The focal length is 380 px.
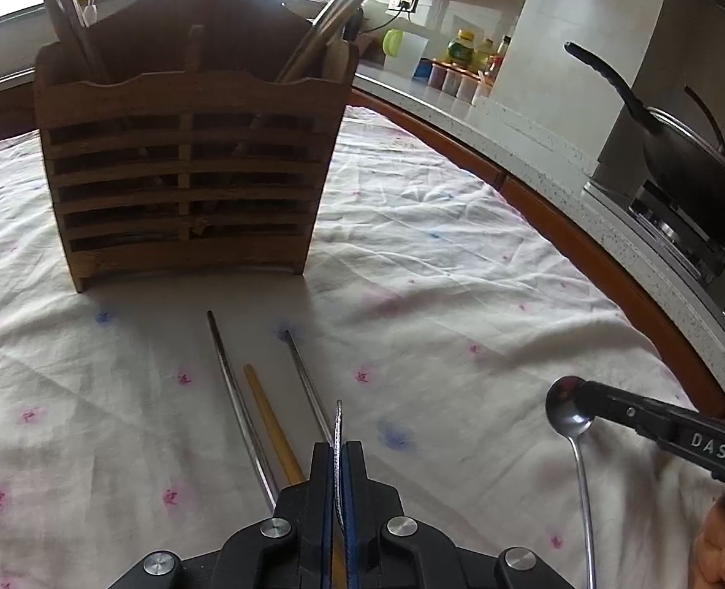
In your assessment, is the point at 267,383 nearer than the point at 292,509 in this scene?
No

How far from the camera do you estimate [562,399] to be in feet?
0.63

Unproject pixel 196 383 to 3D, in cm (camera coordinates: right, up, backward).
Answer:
(-7.2, -3.7, -14.9)

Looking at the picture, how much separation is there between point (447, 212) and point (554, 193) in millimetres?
207

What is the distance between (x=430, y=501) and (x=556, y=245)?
43.2 centimetres

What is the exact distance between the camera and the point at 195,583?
2.09 inches

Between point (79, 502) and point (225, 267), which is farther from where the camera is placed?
point (225, 267)

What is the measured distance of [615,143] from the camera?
2.055 ft

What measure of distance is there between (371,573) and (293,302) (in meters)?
0.16

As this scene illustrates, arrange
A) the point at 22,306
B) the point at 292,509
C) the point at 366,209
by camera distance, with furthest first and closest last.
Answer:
the point at 366,209
the point at 22,306
the point at 292,509

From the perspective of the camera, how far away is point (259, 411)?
0.15 metres

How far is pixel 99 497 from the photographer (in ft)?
0.32

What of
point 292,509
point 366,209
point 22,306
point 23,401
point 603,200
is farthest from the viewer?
point 603,200

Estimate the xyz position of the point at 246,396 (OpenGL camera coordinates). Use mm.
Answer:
(-50, -43, -153)

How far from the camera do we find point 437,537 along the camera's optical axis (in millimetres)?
67

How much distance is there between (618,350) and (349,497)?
0.30 meters

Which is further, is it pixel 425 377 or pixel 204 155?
pixel 425 377

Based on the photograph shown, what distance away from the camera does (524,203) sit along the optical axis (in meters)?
0.50

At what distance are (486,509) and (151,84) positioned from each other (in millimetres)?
234

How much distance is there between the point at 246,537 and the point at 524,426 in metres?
0.17

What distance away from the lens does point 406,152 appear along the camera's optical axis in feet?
1.56

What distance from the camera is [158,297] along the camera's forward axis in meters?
0.18

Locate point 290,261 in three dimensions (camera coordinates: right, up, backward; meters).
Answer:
(-0.043, 0.020, -0.222)
